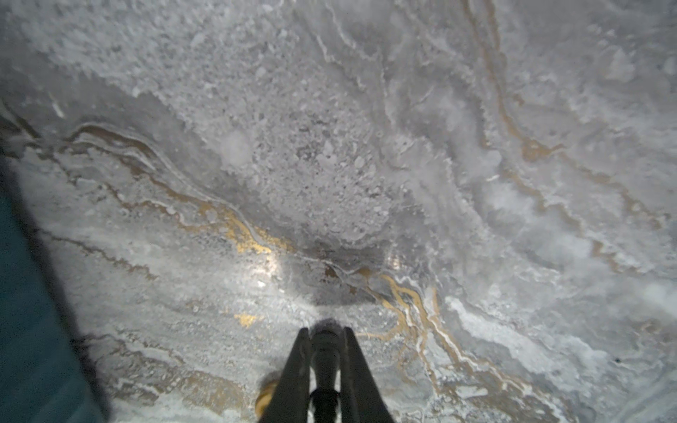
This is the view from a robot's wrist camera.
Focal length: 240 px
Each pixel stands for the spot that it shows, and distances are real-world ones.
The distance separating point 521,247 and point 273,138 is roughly 11.1 cm.
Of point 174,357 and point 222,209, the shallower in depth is point 222,209.
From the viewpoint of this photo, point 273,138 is 8.9 cm away.
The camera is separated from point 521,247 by 10.0 cm.
